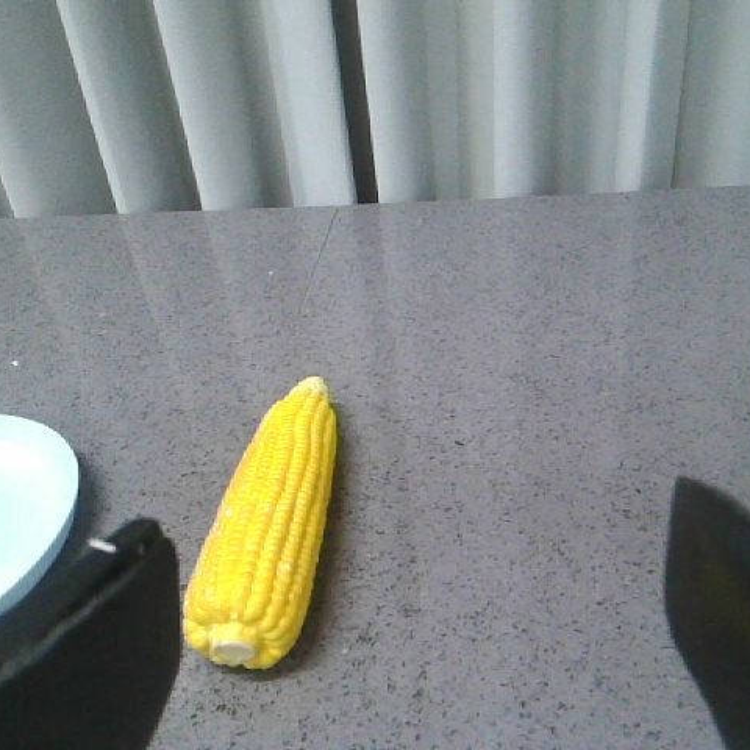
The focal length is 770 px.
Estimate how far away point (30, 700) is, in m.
0.076
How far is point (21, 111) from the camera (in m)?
0.730
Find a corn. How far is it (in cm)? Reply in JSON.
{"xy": [252, 578], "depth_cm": 31.2}
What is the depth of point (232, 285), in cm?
62.9
